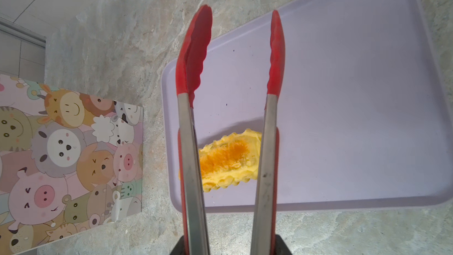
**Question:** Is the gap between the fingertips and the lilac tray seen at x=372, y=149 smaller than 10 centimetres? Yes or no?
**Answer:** no

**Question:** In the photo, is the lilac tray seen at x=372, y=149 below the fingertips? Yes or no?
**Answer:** no

